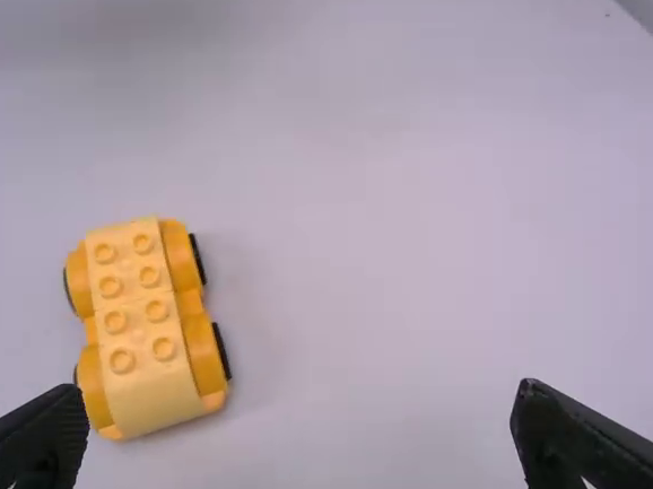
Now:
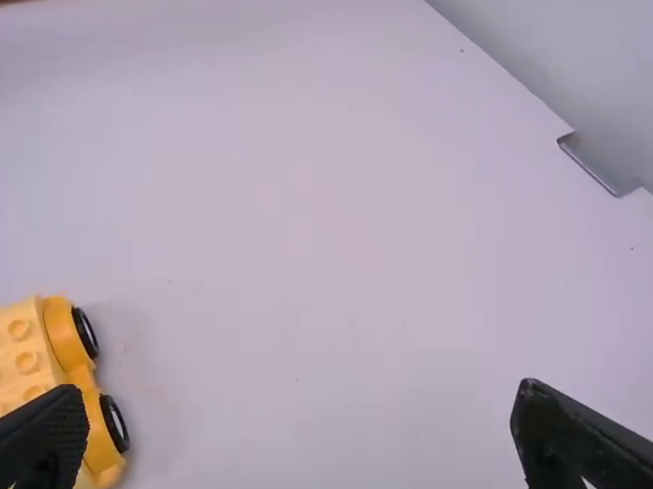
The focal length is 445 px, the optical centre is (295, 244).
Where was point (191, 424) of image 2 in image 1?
[292, 365]
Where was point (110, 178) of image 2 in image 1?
[226, 111]
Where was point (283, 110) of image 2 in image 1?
[407, 58]
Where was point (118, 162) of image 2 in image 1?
[235, 95]
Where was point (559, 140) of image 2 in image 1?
out of view
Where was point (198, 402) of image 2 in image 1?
[301, 345]
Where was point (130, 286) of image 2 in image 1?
[240, 220]
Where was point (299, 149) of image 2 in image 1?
[423, 101]
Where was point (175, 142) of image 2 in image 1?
[293, 81]
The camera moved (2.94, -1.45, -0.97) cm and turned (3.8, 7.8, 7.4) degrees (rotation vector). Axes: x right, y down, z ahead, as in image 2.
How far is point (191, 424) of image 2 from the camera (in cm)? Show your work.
Match in image 1: (292, 365)
Lens distortion: small
With the camera's turn undone = (292, 365) rotated by (-3.8, -7.8, -7.4) degrees = (249, 402)
Parallax in x = 249 - 191 = 58 px
Pixels from centre = 249 - 295 = -46 px
Depth = (focal length × move right - pixels from centre × move ahead) / parallax = (445 × 2.94 - (-46) × (-0.97)) / 58 = (1308.3 - 44.62) / 58 = 1263.68 / 58 = 21.8 cm
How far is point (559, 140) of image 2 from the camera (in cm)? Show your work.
Match in image 1: out of view, so can't triangulate
Depth by eye ≈ 35.6 cm
